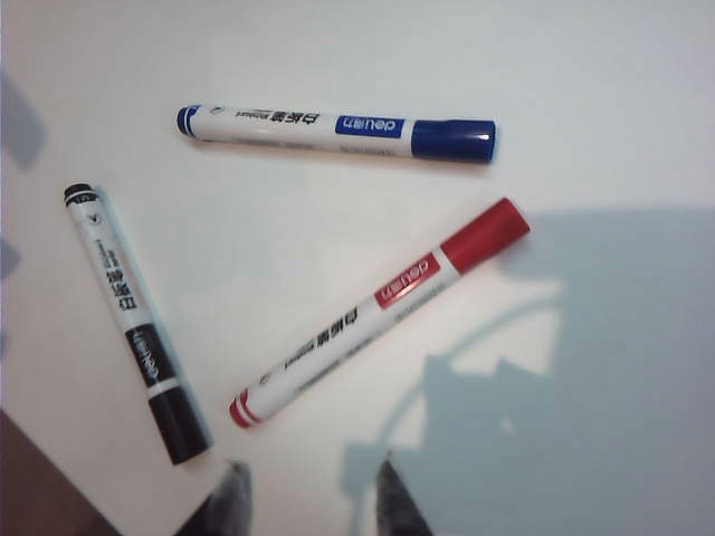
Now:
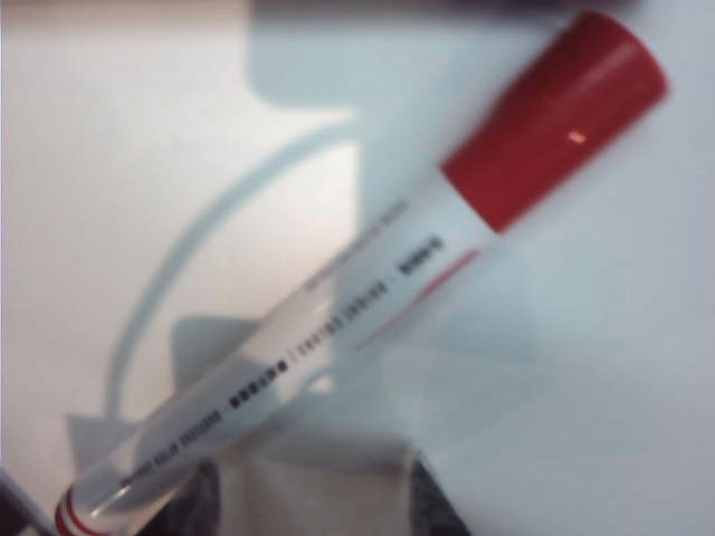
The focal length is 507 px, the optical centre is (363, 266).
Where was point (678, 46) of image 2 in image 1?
[501, 168]
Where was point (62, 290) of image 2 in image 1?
[236, 252]
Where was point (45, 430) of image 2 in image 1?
[204, 325]
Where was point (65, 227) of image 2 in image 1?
[247, 223]
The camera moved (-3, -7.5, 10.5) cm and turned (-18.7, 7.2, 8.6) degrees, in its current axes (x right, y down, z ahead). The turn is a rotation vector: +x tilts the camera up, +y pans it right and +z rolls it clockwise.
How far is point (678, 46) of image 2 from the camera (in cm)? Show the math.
In image 1: (501, 168)
Lens distortion: small
Without the rotation = (501, 168) rotated by (18.7, -7.2, -8.6) degrees = (417, -35)
Parallax in x = 417 - 678 = -261 px
Pixels from centre = 417 - 363 = 54 px
Depth = (focal length * move right - pixels from centre * move ahead) / parallax = (507 * (-3) - 54 * 10.5) / (-261) = (-1521 - 567) / (-261) = -2088 / (-261) = 8.0 cm
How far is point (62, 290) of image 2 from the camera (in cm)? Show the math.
In image 1: (236, 252)
Lens distortion: small
Without the rotation = (236, 252) rotated by (18.7, -7.2, -8.6) degrees = (141, 102)
Parallax in y = 102 - 290 = -188 px
Pixels from centre = 102 - 266 = -164 px
Depth = (focal length * move down - pixels from centre * move ahead) / parallax = (507 * (-7.5) - (-164) * 10.5) / (-188) = (-3802.5 - (-1722)) / (-188) = -2080.5 / (-188) = 11.1 cm
